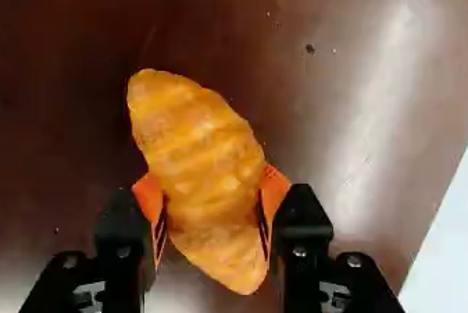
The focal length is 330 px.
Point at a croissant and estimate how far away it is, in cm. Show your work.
Location: (204, 156)
Endpoints: (164, 193), (264, 157)
Size in the image = sqrt((264 - 164)^2 + (193 - 157)^2) = 106 px
Physical size ≈ 5.2 cm
Distance = focal length * physical size / size in the image = 330 * 5.2 / 106 = 16.2 cm
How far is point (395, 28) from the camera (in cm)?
22.3
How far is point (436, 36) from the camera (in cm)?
23.0
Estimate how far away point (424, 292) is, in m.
1.309
